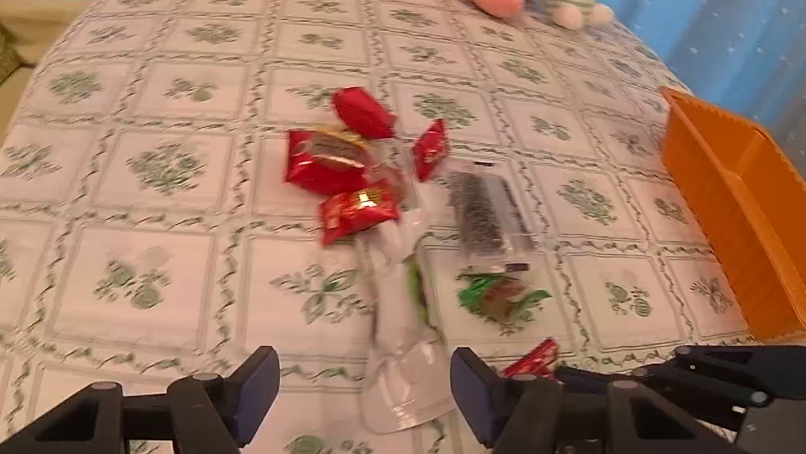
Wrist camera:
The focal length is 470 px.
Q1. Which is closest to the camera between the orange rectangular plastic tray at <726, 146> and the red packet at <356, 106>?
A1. red packet

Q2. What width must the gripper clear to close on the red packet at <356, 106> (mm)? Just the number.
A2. 26

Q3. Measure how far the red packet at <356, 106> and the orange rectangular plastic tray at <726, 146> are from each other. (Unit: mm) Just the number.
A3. 433

